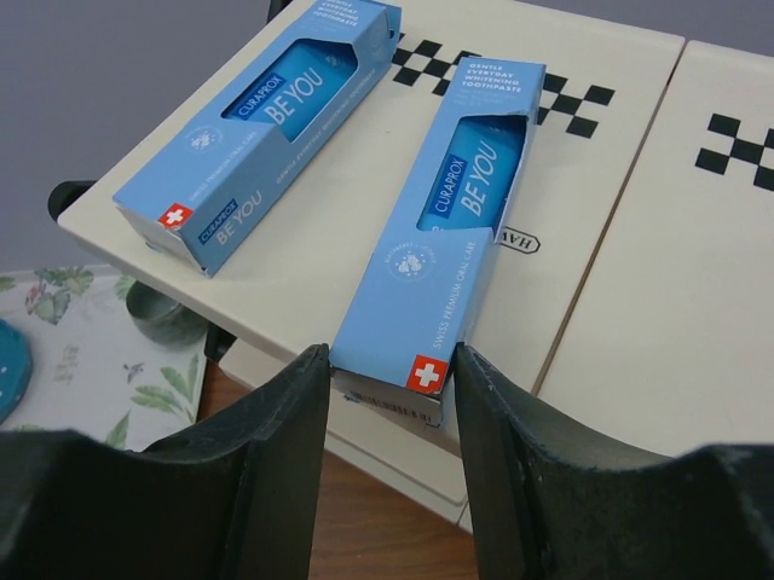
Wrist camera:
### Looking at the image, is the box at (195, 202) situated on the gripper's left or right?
Left.

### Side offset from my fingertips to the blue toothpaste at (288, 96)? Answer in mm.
49mm left.

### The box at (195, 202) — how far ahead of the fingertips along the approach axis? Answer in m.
0.060m.

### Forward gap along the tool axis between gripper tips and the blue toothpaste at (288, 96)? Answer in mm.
129mm.

